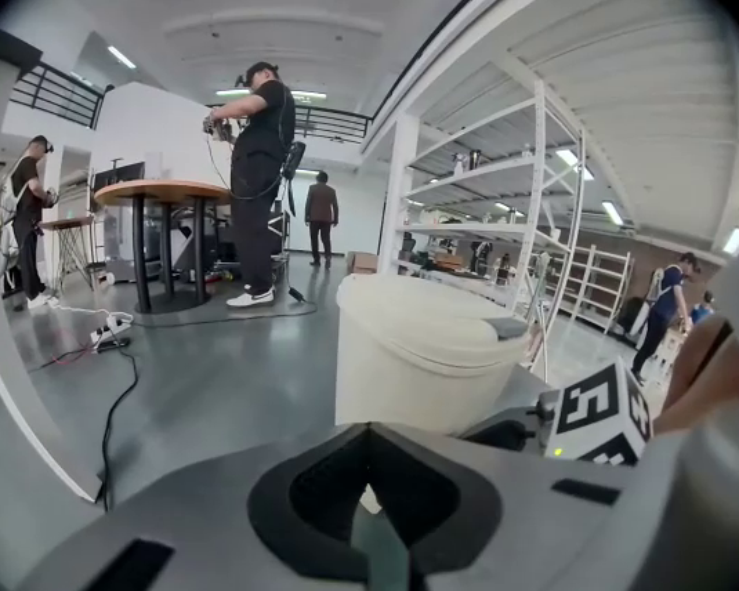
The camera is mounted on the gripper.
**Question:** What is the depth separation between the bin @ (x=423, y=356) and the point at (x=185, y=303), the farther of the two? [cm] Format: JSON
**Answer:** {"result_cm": 99.7}

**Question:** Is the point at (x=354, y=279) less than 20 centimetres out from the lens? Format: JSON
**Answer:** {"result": false}

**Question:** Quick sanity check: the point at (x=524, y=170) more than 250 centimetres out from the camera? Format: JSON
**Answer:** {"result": false}

